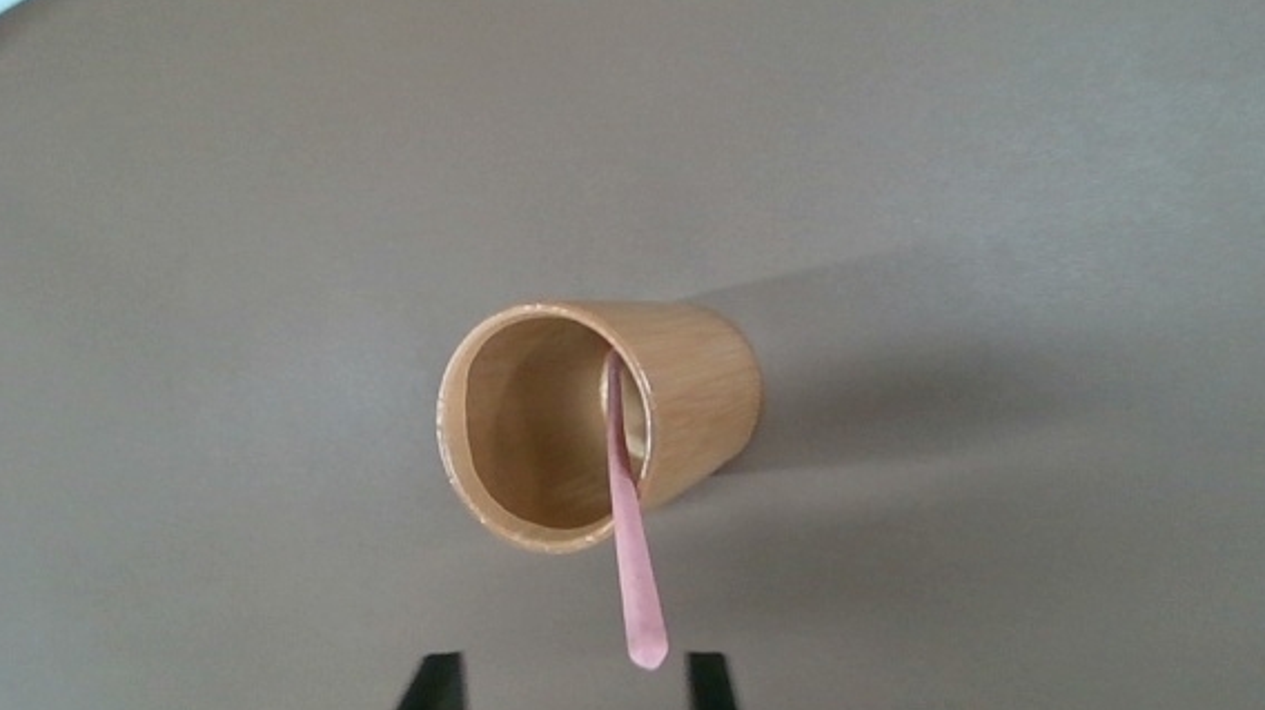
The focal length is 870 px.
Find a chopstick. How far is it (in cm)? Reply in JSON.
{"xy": [629, 535], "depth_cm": 23.2}
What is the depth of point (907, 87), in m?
0.349
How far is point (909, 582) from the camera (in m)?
0.365
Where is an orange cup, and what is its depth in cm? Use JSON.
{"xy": [680, 383], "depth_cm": 29.2}
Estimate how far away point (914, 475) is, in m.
0.361
